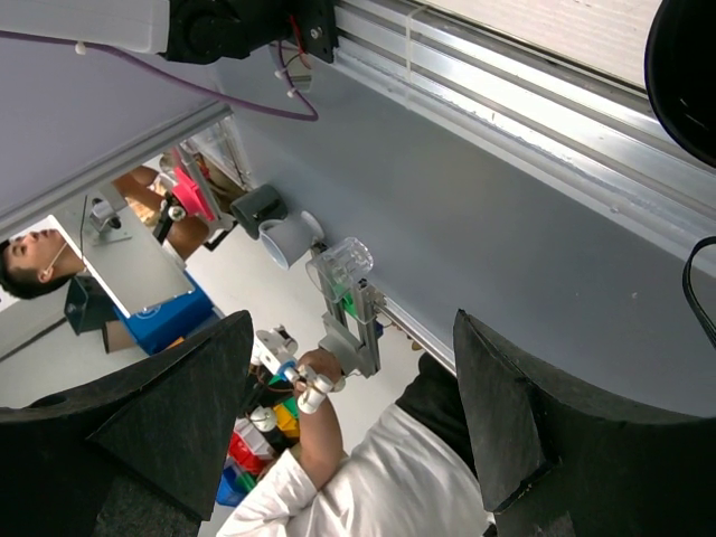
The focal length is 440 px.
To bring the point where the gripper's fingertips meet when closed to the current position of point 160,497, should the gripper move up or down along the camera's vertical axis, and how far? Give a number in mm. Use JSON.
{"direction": "down", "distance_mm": 26}

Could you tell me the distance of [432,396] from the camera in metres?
1.06

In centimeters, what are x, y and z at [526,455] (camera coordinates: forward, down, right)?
(7.9, 3.4, 2.9)

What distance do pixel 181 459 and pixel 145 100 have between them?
0.79m

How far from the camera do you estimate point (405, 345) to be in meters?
2.26

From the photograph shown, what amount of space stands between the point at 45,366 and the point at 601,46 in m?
3.35

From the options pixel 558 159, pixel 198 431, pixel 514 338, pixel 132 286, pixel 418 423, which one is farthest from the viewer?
pixel 418 423

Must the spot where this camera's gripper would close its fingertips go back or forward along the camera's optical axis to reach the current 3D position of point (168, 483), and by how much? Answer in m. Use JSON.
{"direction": "back", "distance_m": 0.062}

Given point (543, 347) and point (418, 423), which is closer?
point (543, 347)

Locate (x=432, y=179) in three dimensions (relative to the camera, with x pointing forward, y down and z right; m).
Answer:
(0.486, -0.096, 0.073)

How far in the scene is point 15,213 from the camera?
0.69m

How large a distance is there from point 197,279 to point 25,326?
1.29 m

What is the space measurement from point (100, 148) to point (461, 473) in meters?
0.93

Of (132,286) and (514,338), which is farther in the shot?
(132,286)

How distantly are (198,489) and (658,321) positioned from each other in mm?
388

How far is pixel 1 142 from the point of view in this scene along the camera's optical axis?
627 mm

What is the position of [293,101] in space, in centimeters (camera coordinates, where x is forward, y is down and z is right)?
(61.9, -23.3, -10.3)

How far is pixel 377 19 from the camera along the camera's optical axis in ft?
1.32

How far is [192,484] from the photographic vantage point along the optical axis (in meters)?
0.10

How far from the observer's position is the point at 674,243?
31.2cm

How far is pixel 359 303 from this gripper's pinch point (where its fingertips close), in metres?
0.73

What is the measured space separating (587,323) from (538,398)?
0.41 meters

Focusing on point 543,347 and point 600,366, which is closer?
point 600,366

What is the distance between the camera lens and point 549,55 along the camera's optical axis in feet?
0.99

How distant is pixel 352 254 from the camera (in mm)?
745

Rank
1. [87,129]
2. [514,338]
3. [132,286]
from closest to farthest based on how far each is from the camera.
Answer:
[514,338], [87,129], [132,286]

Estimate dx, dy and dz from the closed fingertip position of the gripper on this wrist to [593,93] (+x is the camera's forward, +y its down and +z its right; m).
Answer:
(0.143, -0.135, 0.158)
